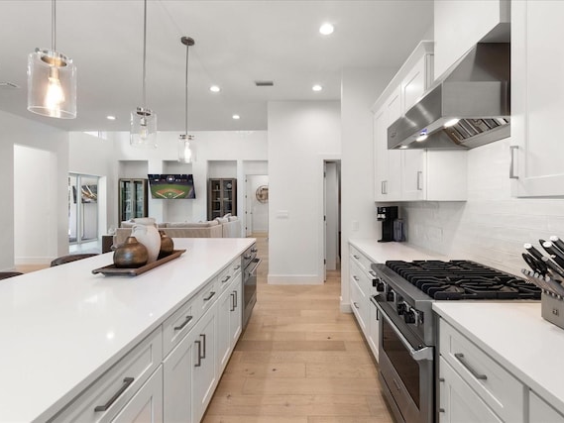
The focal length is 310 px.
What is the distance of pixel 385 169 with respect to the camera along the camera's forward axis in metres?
3.17

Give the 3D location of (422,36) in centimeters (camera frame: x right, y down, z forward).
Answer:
(142, -176, 301)

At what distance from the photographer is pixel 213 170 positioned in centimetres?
1132

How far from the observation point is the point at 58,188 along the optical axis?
736 cm

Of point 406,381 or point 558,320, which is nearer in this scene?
point 558,320

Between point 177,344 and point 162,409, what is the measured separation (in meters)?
0.24

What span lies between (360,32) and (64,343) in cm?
330

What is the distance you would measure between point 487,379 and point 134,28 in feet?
12.3

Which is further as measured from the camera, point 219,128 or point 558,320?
point 219,128

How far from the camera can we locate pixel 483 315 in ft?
3.65

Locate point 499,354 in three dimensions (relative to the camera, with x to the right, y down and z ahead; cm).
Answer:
(61, 40, 83)

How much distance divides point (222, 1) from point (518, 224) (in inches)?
108

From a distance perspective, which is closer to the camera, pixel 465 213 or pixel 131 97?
pixel 465 213

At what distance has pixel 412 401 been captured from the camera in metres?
1.42

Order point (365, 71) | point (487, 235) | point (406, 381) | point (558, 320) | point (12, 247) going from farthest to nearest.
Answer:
1. point (12, 247)
2. point (365, 71)
3. point (487, 235)
4. point (406, 381)
5. point (558, 320)

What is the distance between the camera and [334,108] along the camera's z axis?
16.4 feet

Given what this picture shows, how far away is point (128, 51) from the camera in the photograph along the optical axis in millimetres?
3473

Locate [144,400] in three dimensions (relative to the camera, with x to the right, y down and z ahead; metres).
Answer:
(-0.46, 0.64, 1.06)

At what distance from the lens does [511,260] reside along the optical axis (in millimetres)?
1688

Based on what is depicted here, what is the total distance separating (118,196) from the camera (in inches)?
430

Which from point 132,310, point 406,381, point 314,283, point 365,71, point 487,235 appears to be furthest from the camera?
point 314,283

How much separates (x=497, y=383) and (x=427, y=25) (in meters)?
3.11

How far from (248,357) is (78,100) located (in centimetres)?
501
